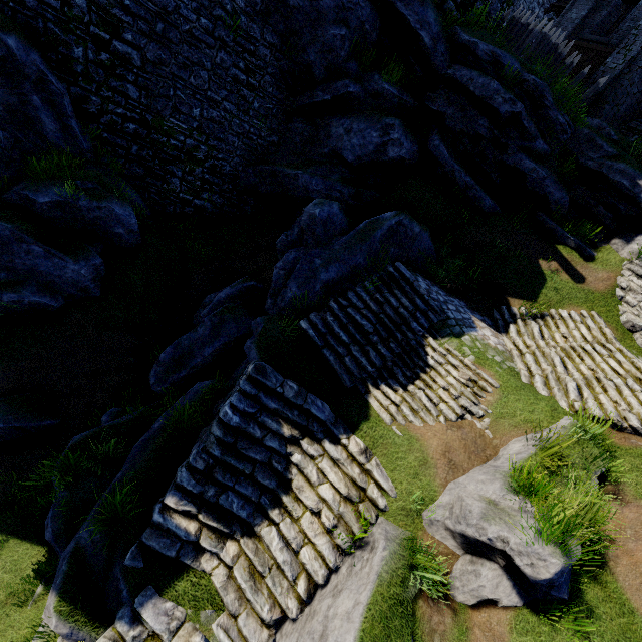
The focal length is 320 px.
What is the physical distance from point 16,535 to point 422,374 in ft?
33.8

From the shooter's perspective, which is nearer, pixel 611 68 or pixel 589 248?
pixel 589 248

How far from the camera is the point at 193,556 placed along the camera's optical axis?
18.7 feet

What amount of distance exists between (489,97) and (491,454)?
11.3 meters

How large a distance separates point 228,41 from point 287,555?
587 inches

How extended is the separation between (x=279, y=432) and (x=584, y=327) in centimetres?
1068

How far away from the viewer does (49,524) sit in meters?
6.80

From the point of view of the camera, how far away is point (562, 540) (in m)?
4.89

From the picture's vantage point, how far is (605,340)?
1035 cm

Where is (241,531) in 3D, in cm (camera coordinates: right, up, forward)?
(-150, -394, 602)

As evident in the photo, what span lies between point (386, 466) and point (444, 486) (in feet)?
3.87

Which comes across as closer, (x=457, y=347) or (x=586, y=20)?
(x=457, y=347)

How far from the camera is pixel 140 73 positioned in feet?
34.6

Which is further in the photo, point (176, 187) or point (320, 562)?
point (176, 187)

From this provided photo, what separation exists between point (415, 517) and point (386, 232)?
7743 mm

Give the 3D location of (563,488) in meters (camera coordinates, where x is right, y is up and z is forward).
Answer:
(4.50, -3.10, 5.96)

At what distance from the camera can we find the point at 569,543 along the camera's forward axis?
15.6 feet

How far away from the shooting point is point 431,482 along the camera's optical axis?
6.53 m

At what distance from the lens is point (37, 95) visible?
9164 mm

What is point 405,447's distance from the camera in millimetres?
7012

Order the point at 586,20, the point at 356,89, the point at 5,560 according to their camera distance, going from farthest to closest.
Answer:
the point at 586,20
the point at 356,89
the point at 5,560

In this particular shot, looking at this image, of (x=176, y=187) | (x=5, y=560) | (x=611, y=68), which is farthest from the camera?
(x=611, y=68)

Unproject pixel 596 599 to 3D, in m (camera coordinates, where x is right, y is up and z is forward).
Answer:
(4.72, -4.77, 5.50)
